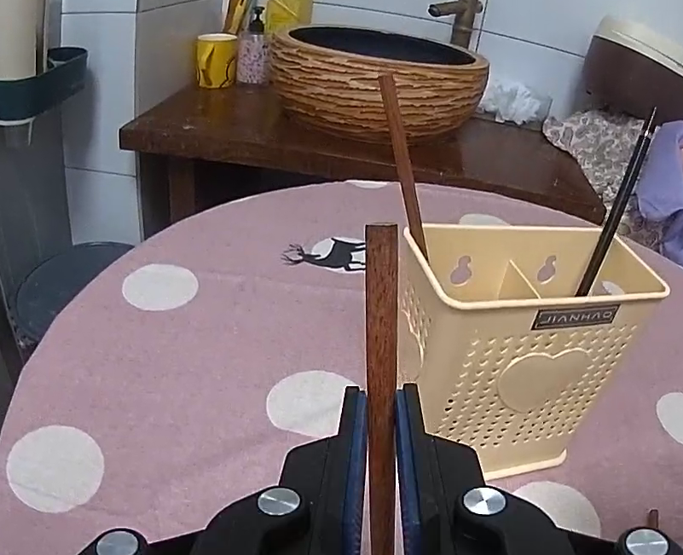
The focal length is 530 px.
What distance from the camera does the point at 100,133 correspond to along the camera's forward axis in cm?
85.1

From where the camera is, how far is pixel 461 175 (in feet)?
2.462

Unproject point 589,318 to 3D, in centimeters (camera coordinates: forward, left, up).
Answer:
(24.2, -12.4, -2.1)

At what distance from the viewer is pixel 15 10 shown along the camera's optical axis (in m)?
0.529

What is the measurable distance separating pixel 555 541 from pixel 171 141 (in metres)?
0.809

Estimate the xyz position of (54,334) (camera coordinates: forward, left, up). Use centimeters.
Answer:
(38.3, 23.6, -4.7)

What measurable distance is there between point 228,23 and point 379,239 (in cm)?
110.6

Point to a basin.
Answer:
(380,89)

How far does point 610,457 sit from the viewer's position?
1.109 feet

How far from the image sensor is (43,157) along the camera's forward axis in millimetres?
811

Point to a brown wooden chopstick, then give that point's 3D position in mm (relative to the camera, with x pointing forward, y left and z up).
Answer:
(380, 326), at (111, -8, -11)

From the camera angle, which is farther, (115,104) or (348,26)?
(348,26)

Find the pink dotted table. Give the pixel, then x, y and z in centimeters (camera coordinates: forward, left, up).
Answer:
(176, 378), at (36.7, 12.1, -7.4)

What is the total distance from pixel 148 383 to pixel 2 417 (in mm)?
807

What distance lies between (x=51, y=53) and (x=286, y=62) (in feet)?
1.322

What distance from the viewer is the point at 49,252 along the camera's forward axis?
905 millimetres

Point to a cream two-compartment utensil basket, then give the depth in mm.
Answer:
(516,352), 245 mm

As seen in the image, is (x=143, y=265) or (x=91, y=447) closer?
(x=91, y=447)

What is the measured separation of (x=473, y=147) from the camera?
2.843 feet

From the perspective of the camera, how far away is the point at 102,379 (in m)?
0.355
